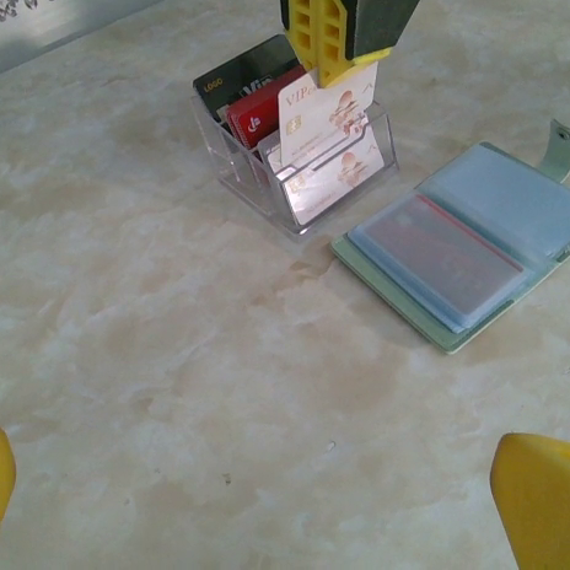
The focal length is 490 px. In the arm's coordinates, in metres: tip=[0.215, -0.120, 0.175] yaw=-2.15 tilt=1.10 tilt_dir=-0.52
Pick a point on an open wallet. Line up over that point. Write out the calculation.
Open wallet: pixel (520, 189)
Spot straight below the gripper: (287, 564)
Gap right in the image ≈ 0.167 m
Gap up in the image ≈ 0.216 m
Image right, in the arm's axes = (cos(yaw), sin(yaw)) = (cos(-2.15), sin(-2.15)) = (-0.547, -0.837)
Image up, in the arm's axes = (-sin(yaw), cos(yaw)) = (0.837, -0.547)
Move = gap right × image right + gap up × image up = 0.167 × (-0.547, -0.837) + 0.216 × (0.837, -0.547) = (0.089, -0.258) m
New position = tip + move = (0.215, -0.120) + (0.089, -0.258) = (0.304, -0.378) m
Length of the move = √(0.089² + (-0.258)²) = 0.273 m
Lined up before the move (within 0.02 m)? 0.273 ≥ 0.02, so no
